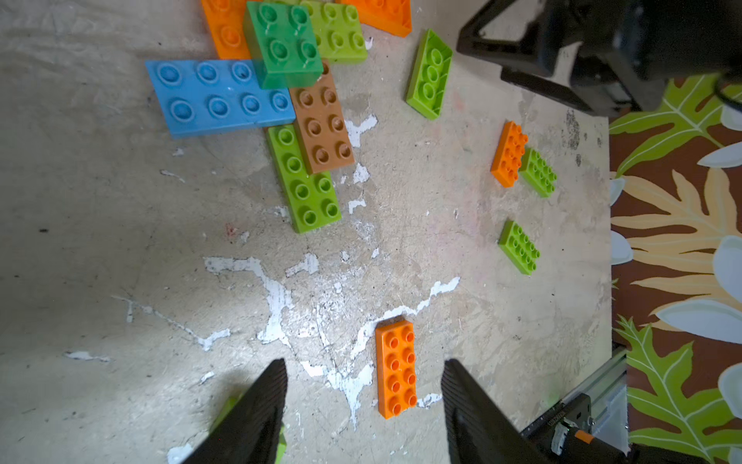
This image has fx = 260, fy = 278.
(1) Which way should the gripper move sideways to line up with the lime green lego brick near (426, 91), left or right?
Solution: Right
(2) On which side of the gripper's jaws does the orange brick near (395, 337) appear in the photo, left or right?
Solution: Right
(3) Quick question: up or down in the image to get the gripper closer to the lime green lego brick near (426, 91)?
Solution: Up
(4) Toward the lime green lego brick near (426, 91) in the image: is the orange brick near (395, 337) moved up or down?
Solution: Up
(5) Moving 200 mm along the pointing direction, do the gripper's fingertips undershoot the orange brick near (395, 337)? Answer yes or no.
Solution: No
